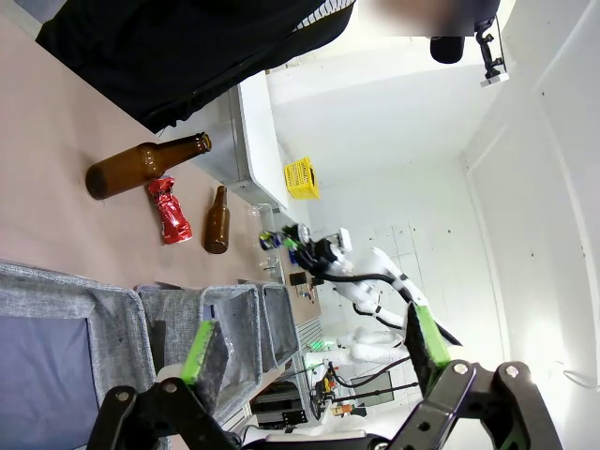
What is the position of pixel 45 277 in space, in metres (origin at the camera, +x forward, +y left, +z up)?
(0.238, 0.223, -0.042)

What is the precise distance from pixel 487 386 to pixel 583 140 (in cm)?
210.7

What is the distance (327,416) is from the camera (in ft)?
6.64

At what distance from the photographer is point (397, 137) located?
9.308 ft

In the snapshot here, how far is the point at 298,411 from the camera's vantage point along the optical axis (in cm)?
205.4

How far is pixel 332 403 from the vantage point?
7.448ft

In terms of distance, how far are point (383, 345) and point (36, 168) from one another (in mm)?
2334

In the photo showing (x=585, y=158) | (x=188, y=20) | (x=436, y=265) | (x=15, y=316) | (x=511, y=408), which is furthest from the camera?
(x=436, y=265)

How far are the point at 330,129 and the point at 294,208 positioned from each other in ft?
2.40

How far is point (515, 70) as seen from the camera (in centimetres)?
183.8

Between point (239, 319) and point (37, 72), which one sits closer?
point (37, 72)

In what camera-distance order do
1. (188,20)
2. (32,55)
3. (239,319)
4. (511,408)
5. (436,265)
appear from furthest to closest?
1. (436,265)
2. (239,319)
3. (188,20)
4. (32,55)
5. (511,408)

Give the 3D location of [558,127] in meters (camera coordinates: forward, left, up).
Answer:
(1.600, -1.589, 0.634)

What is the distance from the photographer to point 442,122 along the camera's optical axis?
2.62 m

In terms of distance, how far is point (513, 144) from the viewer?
2233 millimetres

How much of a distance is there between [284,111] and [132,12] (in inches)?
77.48

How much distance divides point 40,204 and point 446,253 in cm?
364.3

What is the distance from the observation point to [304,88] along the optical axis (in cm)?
208.9

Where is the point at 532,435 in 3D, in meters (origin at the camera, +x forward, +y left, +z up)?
(0.062, -0.061, -0.054)

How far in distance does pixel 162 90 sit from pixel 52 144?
10.38 inches

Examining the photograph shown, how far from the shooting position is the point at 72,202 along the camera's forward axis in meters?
0.38

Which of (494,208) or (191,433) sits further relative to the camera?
(494,208)

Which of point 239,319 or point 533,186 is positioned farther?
point 533,186
